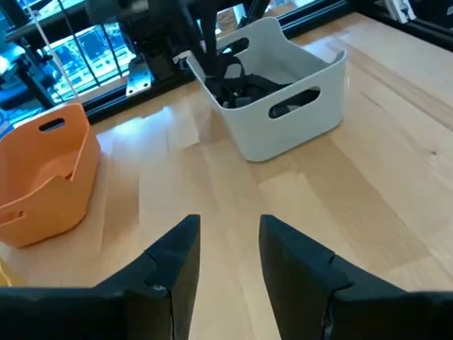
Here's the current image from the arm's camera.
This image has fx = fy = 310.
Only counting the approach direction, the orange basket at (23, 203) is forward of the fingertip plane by 200 millimeters.
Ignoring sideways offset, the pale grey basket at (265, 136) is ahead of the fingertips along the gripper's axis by 225 millimeters.
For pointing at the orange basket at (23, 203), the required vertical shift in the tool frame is down.
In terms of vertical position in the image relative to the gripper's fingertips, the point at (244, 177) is further up.
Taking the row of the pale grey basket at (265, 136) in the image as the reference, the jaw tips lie below it.
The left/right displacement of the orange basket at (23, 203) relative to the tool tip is 207 millimeters left.
